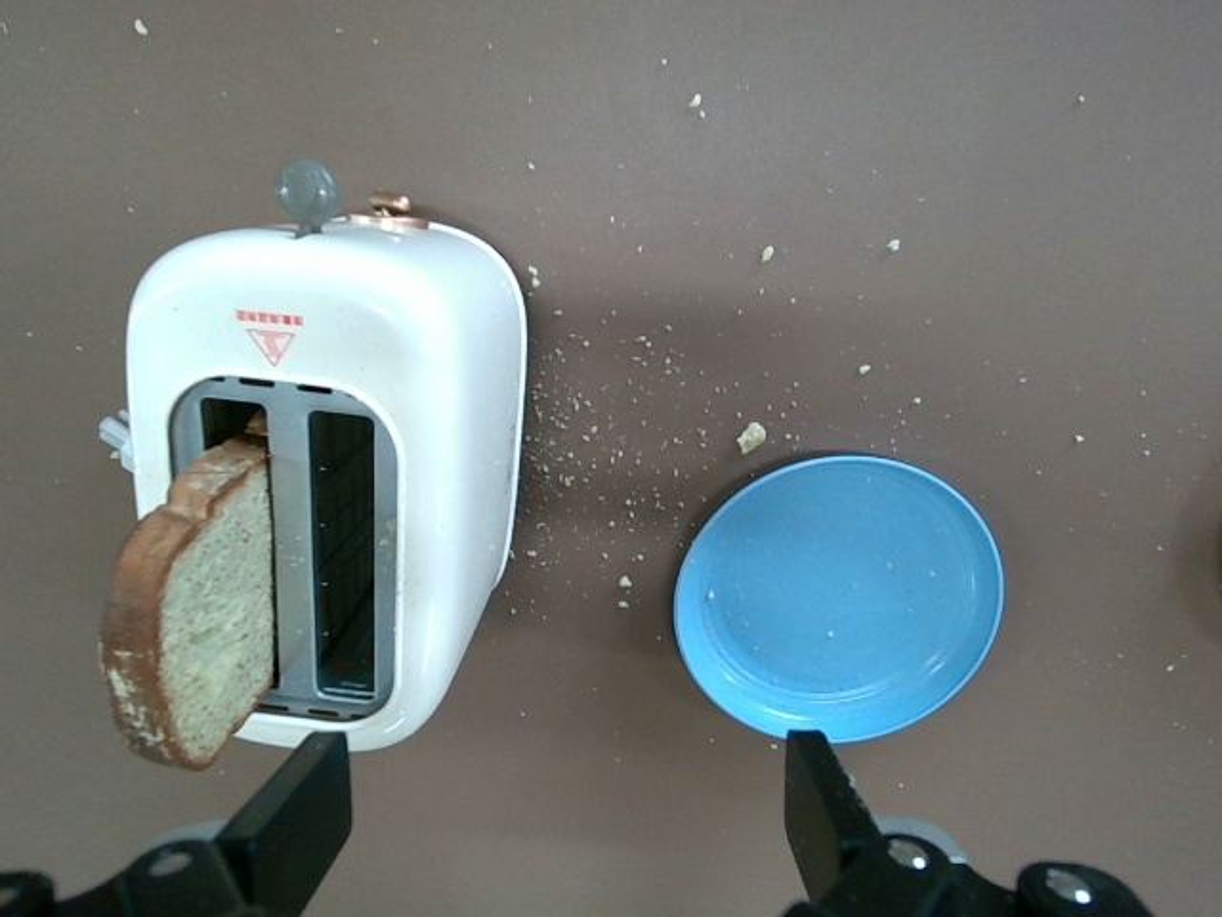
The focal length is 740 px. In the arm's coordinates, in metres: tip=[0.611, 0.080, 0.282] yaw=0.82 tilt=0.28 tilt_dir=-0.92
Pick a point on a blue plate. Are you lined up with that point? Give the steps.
Blue plate: pixel (841, 597)
Going straight down, the gripper lands at: (621, 399)
Offset right in the picture: about 0.137 m
Offset up in the picture: about -0.128 m
Picture right, in the arm's axes = (cos(yaw), sin(yaw)) = (cos(0.82), sin(0.82)) = (0.682, 0.731)
Picture up, in the arm's axes = (-sin(yaw), cos(yaw)) = (-0.731, 0.682)
Move = offset right * picture right + offset up * picture up = 0.137 * (0.682, 0.731) + (-0.128) * (-0.731, 0.682) = (0.187, 0.013) m
Target = tip + move = (0.611, 0.080) + (0.187, 0.013) = (0.798, 0.093) m
Distance to move = sqrt(0.187^2 + 0.013^2) = 0.187 m
Lined up (within 0.02 m)? 0.187 >= 0.02, so no
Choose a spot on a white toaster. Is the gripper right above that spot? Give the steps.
White toaster: pixel (316, 478)
Going straight down, the gripper lands at: (621, 399)
Offset right in the picture: about -0.114 m
Offset up in the picture: about 0.012 m, ignoring height (the point only appears below the landing spot because of the viewpoint)
Picture right, in the arm's axes = (cos(yaw), sin(yaw)) = (cos(0.82), sin(0.82)) = (0.682, 0.731)
Picture up, in the arm's axes = (-sin(yaw), cos(yaw)) = (-0.731, 0.682)
Move = offset right * picture right + offset up * picture up = -0.114 * (0.682, 0.731) + 0.012 * (-0.731, 0.682) = (-0.087, -0.075) m
Target = tip + move = (0.611, 0.080) + (-0.087, -0.075) = (0.524, 0.005) m
Distance to move = sqrt((-0.087)^2 + (-0.075)^2) = 0.115 m
Lined up (within 0.02 m)? 0.115 >= 0.02, so no
